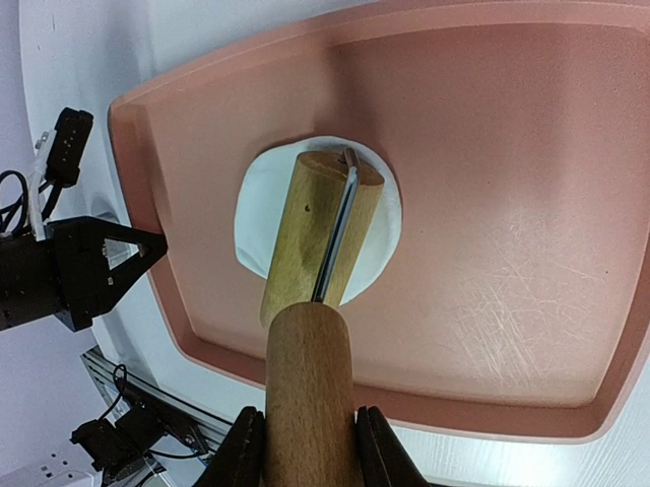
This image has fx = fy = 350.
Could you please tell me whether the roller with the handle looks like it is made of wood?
Yes, it looks wooden.
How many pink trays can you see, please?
There is one pink tray.
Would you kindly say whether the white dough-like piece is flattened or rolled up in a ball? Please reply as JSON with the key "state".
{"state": "flattened"}
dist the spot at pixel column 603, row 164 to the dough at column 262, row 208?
Straight line: 18.6 centimeters.
